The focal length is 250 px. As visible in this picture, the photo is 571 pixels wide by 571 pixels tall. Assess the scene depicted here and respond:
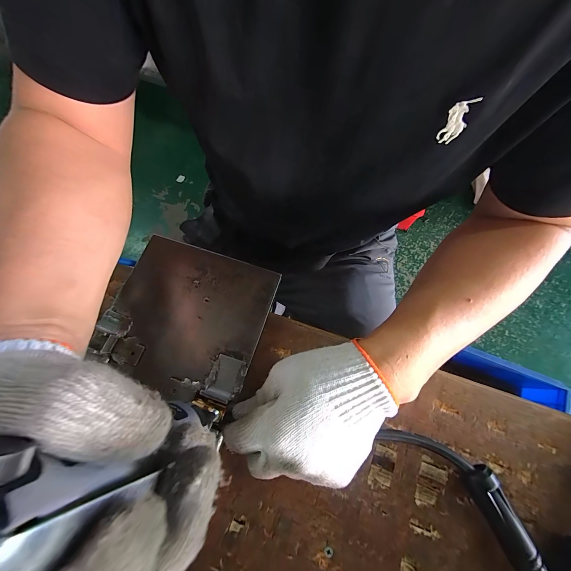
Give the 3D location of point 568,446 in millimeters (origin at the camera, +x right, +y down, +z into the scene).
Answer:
(270, 153, 244)

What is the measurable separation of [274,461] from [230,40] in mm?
301

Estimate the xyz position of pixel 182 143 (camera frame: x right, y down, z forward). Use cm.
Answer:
(-51.2, -70.7, 126.9)

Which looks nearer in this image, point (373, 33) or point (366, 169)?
point (373, 33)

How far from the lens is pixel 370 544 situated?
0.743ft

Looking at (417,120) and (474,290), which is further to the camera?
(474,290)

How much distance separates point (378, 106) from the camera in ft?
0.63

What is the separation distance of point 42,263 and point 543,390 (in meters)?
1.28

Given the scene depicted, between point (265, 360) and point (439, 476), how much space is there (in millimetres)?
199

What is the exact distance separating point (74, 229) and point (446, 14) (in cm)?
27.6

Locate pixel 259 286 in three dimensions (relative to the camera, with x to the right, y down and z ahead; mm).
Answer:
(-29, 1, 290)

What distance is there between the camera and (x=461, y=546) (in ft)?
0.73

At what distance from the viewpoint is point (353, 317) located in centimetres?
38.0

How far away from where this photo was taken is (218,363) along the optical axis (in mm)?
263

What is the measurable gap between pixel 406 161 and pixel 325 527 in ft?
1.09

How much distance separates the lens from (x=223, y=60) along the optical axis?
188 millimetres

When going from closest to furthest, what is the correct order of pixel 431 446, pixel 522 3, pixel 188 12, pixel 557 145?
pixel 522 3
pixel 188 12
pixel 557 145
pixel 431 446

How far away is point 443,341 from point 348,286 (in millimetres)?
193

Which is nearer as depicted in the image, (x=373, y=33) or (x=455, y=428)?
(x=373, y=33)

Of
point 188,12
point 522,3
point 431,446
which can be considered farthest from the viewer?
point 431,446

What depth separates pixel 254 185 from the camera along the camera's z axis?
30.2cm

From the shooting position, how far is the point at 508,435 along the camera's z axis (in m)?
0.25

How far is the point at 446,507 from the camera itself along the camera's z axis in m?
0.23
